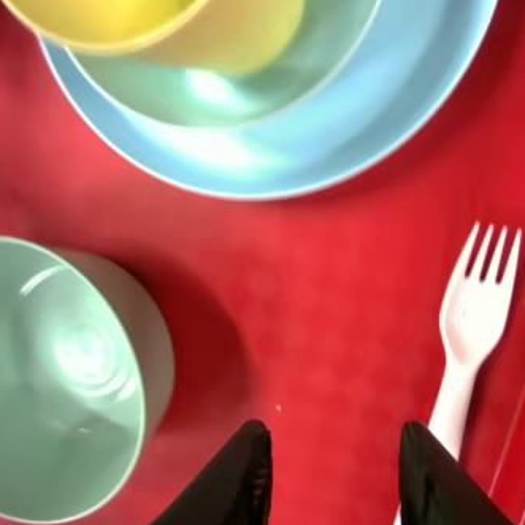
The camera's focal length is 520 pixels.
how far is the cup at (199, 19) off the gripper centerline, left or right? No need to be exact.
Should be 3 cm left.
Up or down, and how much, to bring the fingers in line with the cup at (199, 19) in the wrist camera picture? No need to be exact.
That's 7 cm up, gripper frame.
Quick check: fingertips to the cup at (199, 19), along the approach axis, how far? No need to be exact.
Something like 7 cm.
